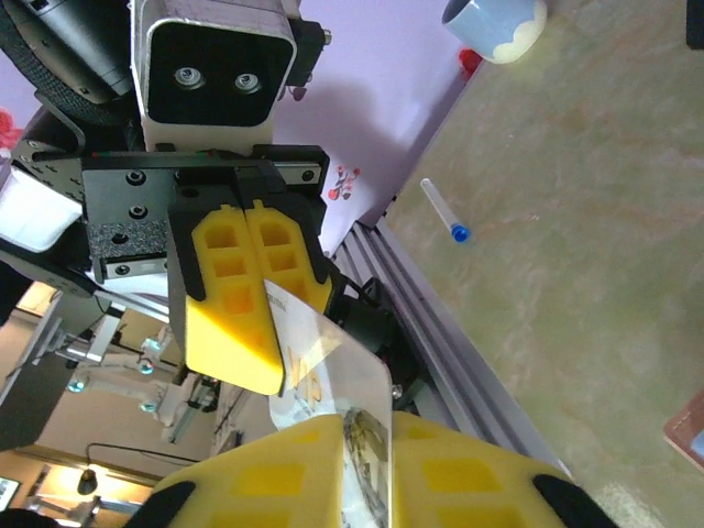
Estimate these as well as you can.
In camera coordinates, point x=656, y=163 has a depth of 286 mm.
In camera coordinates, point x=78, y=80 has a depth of 194 mm.
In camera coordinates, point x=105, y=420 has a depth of 2943 mm.
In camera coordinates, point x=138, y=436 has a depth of 3026 mm.
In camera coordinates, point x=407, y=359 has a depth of 425 mm.
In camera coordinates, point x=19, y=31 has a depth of 178 mm.
